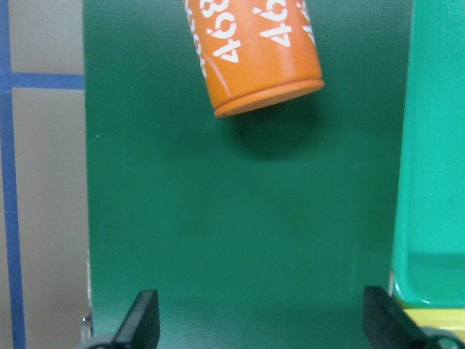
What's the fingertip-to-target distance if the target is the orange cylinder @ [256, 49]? 11.1 centimeters.
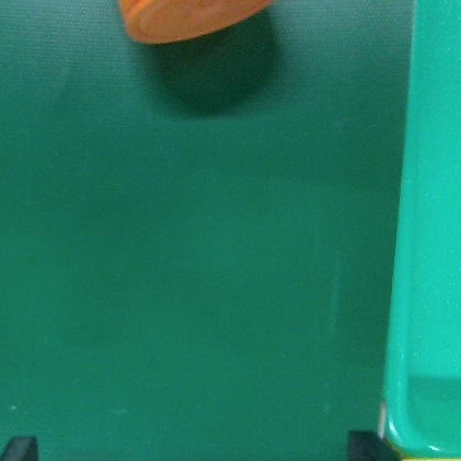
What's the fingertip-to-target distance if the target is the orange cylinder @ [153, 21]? 12.9 centimeters.
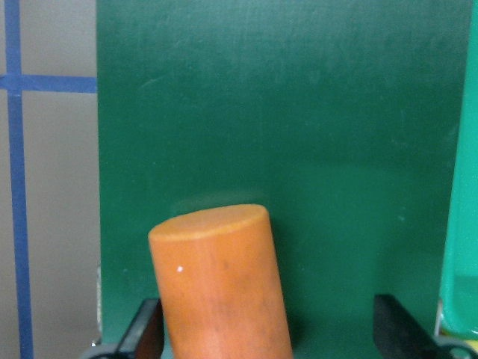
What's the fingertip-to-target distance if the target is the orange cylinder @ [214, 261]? 5.7 centimeters.
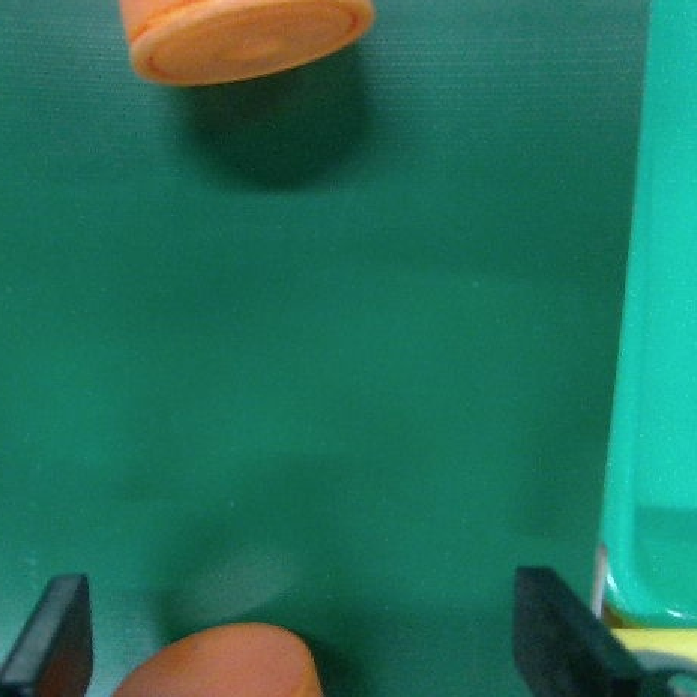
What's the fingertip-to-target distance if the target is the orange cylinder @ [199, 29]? 12.1 centimeters.
